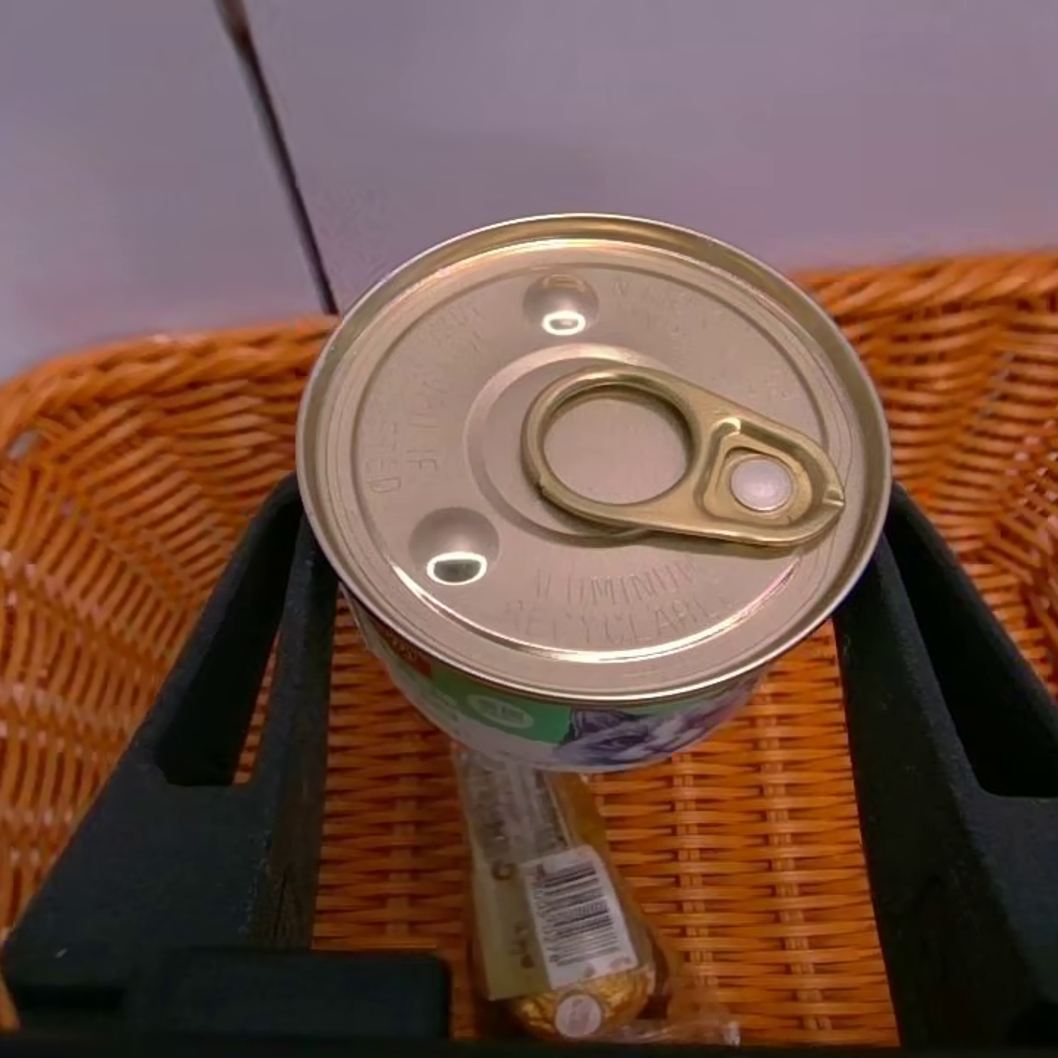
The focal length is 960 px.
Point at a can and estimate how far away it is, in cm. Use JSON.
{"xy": [591, 431], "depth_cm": 10.8}
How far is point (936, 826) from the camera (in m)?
0.08
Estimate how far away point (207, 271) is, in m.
0.21
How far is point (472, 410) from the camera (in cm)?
10.9
